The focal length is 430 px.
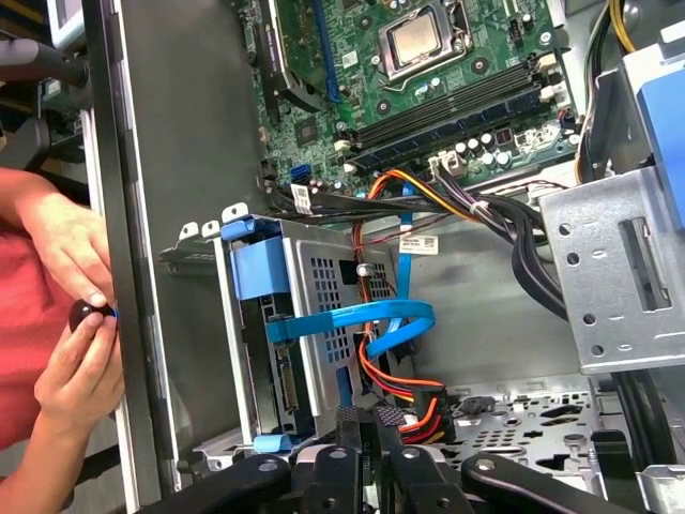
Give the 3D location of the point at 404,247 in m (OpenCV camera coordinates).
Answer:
(0.041, -0.010, 0.278)

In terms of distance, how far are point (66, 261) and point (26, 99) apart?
6.874ft

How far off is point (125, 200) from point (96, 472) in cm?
77.4

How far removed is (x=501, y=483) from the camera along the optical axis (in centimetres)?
9.5

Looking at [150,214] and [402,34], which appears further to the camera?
[402,34]

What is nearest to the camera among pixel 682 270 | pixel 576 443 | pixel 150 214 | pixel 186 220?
pixel 682 270

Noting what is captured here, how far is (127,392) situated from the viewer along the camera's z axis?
0.742 ft

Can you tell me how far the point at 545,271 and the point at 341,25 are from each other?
0.280m

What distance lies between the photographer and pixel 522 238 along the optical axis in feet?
0.670

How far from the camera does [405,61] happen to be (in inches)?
12.61

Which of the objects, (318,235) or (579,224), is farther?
(318,235)

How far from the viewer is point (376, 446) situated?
12.6cm

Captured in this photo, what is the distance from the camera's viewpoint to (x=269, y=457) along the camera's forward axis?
0.358 feet

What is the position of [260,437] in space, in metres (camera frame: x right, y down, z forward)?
(-0.038, 0.083, 0.201)

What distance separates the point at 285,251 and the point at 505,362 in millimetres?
186

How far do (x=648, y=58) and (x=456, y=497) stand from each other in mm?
142

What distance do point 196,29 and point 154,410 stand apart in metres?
0.289

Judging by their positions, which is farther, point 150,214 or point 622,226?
point 150,214

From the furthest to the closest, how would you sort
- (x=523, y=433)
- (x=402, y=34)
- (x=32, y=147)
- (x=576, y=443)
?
(x=32, y=147), (x=402, y=34), (x=523, y=433), (x=576, y=443)

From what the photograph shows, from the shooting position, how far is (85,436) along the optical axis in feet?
1.678

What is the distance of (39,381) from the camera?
441 millimetres

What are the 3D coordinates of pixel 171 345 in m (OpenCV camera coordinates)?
(-0.103, 0.050, 0.258)

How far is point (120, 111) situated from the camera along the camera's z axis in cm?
24.5
